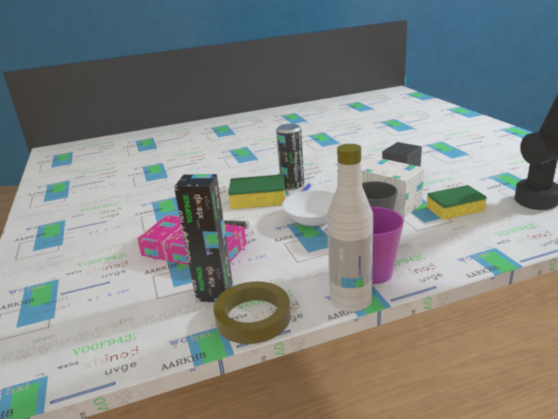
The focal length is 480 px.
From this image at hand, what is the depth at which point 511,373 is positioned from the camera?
160.6 cm

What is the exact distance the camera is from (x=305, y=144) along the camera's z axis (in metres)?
1.292

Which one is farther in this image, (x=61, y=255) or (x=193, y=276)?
(x=61, y=255)

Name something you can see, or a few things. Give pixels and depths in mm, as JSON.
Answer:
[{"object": "bowl", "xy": [308, 207], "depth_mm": 946}, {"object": "bottle", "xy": [350, 235], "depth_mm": 616}, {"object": "box", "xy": [204, 234], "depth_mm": 661}, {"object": "sponge", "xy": [257, 191], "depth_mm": 963}]

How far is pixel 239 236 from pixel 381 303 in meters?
0.269

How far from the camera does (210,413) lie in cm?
155.6

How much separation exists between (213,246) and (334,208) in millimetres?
177

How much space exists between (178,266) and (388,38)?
1.233m

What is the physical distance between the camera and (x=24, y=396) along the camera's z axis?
58.1 centimetres

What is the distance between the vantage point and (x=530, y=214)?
34.32 inches

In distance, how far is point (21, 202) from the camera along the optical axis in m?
1.095

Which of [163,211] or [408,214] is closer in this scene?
[408,214]

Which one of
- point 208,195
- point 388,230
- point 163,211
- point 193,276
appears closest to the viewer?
point 208,195

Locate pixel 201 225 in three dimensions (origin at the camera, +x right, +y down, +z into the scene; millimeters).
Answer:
(-104, 21, 654)

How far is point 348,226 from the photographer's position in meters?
0.611

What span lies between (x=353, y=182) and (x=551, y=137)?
0.447 m

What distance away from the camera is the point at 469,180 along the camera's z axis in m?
1.017

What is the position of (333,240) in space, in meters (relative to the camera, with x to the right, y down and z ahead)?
(0.072, 0.041, 0.633)
